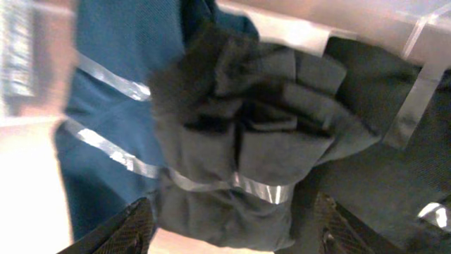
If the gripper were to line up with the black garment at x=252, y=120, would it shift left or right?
Right.
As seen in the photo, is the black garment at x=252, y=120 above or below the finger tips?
Above.
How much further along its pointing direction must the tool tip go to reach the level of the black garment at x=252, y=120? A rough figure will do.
2 in.
